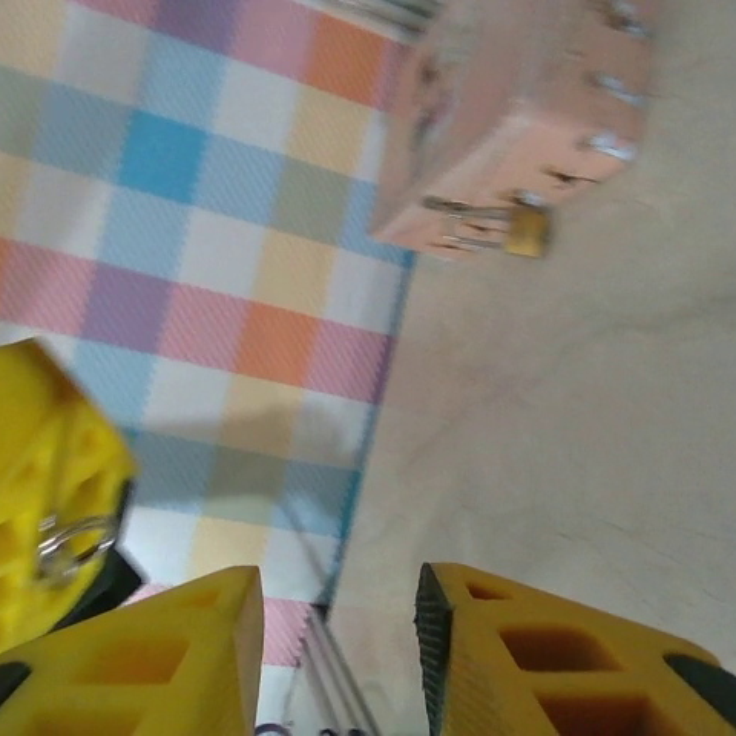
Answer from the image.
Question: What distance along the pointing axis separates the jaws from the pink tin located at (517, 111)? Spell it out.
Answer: Twelve inches

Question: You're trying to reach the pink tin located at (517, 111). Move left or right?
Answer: Right

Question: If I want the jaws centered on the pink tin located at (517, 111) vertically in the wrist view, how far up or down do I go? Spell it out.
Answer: Up by two inches

